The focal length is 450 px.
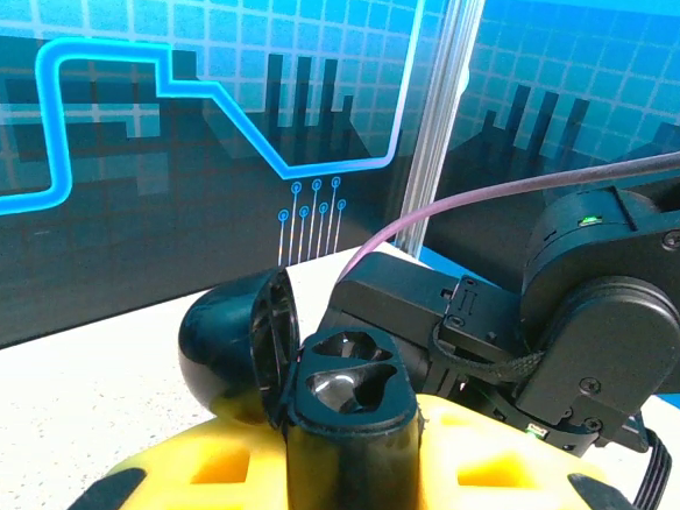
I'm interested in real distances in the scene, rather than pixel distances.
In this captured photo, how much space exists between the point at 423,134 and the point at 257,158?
0.317 m

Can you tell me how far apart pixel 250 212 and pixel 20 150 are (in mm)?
261

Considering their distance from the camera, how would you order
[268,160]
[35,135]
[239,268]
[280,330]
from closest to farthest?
1. [280,330]
2. [35,135]
3. [268,160]
4. [239,268]

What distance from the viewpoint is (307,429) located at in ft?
0.201

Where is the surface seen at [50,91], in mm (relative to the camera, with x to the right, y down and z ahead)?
(-255, -144, 400)

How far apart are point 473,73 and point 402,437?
734mm

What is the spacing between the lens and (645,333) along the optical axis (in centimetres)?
12.6

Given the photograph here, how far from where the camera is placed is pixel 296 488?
6.4 centimetres

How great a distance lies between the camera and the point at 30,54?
38.0 centimetres

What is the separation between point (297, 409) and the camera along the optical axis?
0.064m

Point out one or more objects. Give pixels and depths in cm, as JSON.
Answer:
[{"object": "open black charging case", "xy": [346, 385], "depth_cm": 7.3}]

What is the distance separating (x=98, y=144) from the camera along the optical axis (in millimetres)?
444

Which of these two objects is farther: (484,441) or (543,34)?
(543,34)

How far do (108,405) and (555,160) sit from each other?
2.052 feet

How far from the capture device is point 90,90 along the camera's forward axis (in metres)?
0.420

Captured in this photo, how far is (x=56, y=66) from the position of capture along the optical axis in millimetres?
395

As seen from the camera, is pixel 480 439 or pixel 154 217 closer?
pixel 480 439

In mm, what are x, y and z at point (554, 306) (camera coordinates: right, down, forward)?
(71, 17, 148)
